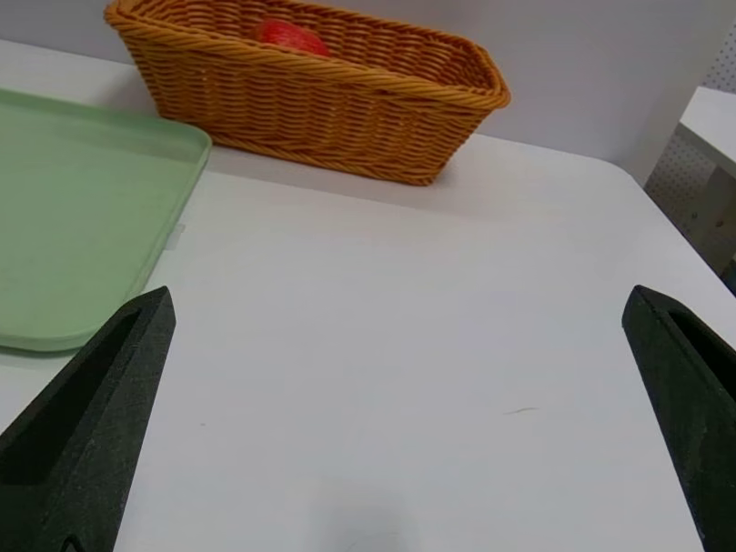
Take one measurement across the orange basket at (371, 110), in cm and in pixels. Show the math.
Real size ~ 25.0 cm
Edges: (127, 46), (482, 119)
Size in pixels = sqrt((482 - 127)**2 + (119 - 46)**2) = 362 px
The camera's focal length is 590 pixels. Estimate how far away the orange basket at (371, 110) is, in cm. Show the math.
Depth = focal length * real size / size in pixels = 590 * 25.0 / 362 = 40.7 cm
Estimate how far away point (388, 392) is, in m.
0.28
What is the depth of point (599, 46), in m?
0.56
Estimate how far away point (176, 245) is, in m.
0.34
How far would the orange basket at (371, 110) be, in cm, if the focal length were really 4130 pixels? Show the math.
Depth = focal length * real size / size in pixels = 4130 * 25.0 / 362 = 285.2 cm
